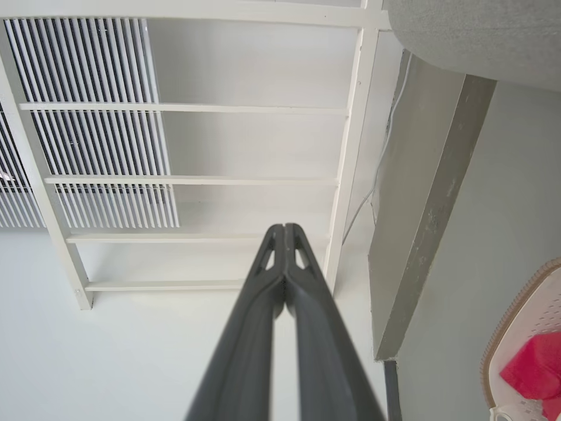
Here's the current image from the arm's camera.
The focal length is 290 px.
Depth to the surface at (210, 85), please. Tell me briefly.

90.5 centimetres or so.

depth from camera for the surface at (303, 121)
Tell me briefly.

It's roughly 98.3 centimetres from the lens.

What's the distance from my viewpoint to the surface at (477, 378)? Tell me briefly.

Roughly 63.1 centimetres from the viewpoint.

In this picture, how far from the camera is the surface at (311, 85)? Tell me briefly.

Its depth is about 92.8 centimetres.

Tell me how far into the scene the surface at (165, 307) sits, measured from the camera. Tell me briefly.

100.2 centimetres or so.

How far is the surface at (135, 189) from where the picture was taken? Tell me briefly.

88.1 centimetres.

